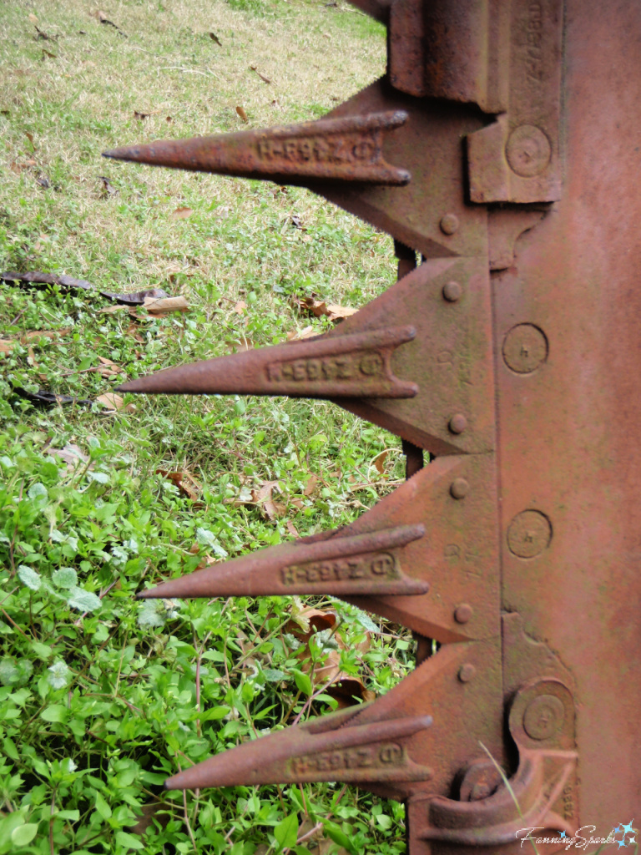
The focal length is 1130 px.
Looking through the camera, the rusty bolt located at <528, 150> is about 45 centimeters away.
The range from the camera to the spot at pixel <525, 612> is 49 centimeters.
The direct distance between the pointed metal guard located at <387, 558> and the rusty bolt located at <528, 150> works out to 17 centimeters.
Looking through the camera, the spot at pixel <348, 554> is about 46 centimeters away.
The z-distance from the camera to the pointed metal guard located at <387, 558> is 46 centimeters.
